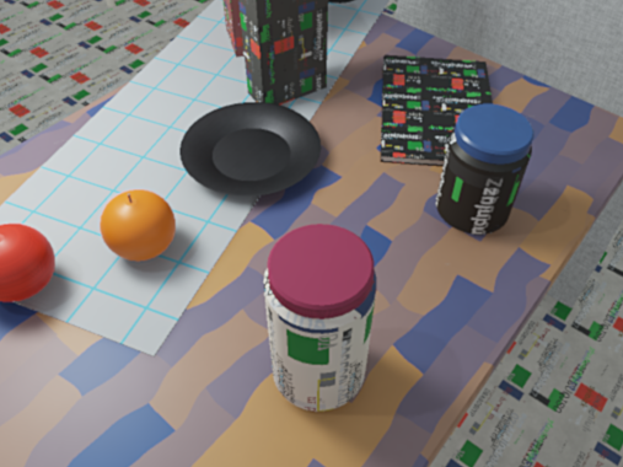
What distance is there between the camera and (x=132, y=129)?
711 mm

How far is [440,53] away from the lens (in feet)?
2.678

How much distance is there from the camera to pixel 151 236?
552 millimetres

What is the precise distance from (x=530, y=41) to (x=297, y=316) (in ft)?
2.889

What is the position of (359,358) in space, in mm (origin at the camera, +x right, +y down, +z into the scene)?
(35, 91, 450)

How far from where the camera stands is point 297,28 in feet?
2.221

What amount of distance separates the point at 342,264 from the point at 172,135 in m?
0.374

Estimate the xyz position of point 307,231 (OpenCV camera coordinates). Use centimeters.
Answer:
(-0.2, -0.1, 42.0)

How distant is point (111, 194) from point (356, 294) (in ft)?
1.169

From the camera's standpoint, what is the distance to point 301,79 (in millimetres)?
730

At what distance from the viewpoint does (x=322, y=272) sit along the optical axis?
39.8 centimetres

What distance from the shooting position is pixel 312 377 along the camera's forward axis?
445 millimetres

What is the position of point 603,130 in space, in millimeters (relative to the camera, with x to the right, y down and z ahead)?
(348, -122, 715)

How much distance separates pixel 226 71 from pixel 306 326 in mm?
481

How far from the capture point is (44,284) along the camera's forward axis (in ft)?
1.799

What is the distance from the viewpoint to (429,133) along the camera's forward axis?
69.6 centimetres

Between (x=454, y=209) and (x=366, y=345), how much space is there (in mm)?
201
